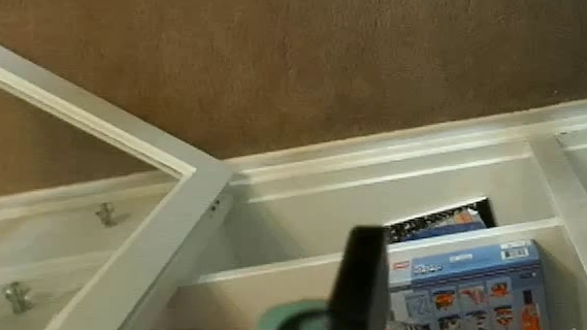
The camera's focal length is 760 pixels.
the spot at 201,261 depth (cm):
114
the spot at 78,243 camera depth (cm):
114
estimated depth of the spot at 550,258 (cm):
90
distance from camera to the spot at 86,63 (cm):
134
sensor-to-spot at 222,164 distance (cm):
128
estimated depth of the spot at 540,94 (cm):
123
